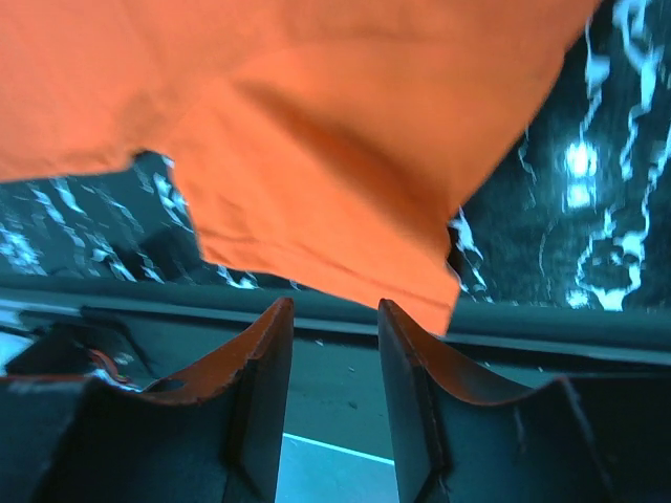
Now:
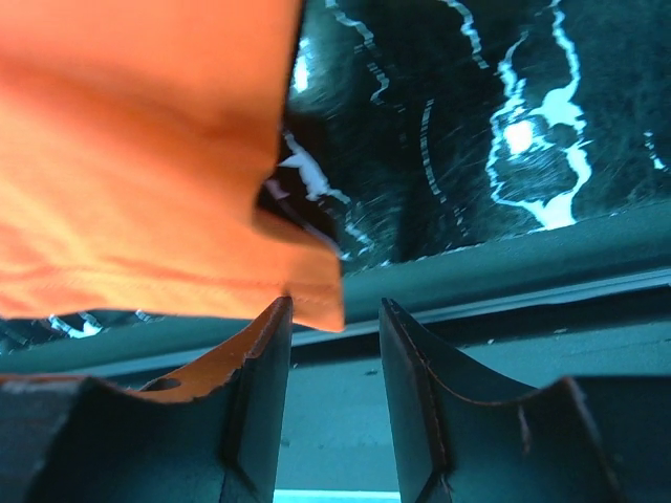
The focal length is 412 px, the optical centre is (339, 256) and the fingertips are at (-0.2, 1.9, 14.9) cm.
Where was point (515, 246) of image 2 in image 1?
[578, 312]
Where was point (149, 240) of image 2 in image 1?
[336, 242]
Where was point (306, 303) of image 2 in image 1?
[424, 310]
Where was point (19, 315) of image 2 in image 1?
[218, 263]
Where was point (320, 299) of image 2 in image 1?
[436, 310]
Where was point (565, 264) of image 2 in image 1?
[606, 332]
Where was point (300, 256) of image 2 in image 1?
[434, 279]
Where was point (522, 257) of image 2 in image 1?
[580, 320]
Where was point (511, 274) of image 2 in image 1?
[568, 328]
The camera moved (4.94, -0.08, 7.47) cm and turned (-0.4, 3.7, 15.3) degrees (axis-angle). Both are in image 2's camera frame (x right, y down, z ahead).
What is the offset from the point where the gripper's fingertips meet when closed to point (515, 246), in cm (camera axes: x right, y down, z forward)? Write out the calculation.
In image 1: (578, 312)
Lens distortion: small
Without the rotation = (578, 312) rotated by (0.4, -3.7, -15.3) degrees = (549, 248)
Parallax in x = 549 − 515 = 34 px
Pixels from centre = 549 − 339 = 210 px
Depth = (focal length × move right − pixels from centre × move ahead) / parallax = (412 × 4.94 − 210 × 7.47) / 34 = (2035.28 − 1568.7) / 34 = 466.58 / 34 = 13.7 cm
Right of the camera = (x − centre x) × depth / focal length = (515 − 339) × 13.7 / 412 = 5.9 cm
Down from the camera = (y − centre y) × depth / focal length = (246 − 256) × 13.7 / 412 = -0.3 cm
From the fingertips = (right, down, depth) − fingertips = (5.9, -0.3, 13.7) − (-0.2, 1.9, 14.9) = (6.1, -2.2, -1.2) cm
Between the fingers? no
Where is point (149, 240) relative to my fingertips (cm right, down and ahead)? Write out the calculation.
In image 1: (336, 242)
Lens distortion: small
Without the rotation = (336, 242) rotated by (0.4, -3.7, -15.3) degrees = (306, 244)
Parallax in x = 306 − 149 = 157 px
Pixels from centre = 306 − 339 = -33 px
Depth = (focal length × move right − pixels from centre × move ahead) / parallax = (412 × 4.94 − (-33) × 7.47) / 157 = (2035.28 − (-246.51)) / 157 = 2281.79 / 157 = 14.5 cm
Right of the camera = (x − centre x) × depth / focal length = (149 − 339) × 14.5 / 412 = -6.7 cm
Down from the camera = (y − centre y) × depth / focal length = (240 − 256) × 14.5 / 412 = -0.6 cm
From the fingertips = (right, down, depth) − fingertips = (-6.7, -0.6, 14.5) − (-0.2, 1.9, 14.9) = (-6.5, -2.5, -0.4) cm
Between the fingers? no
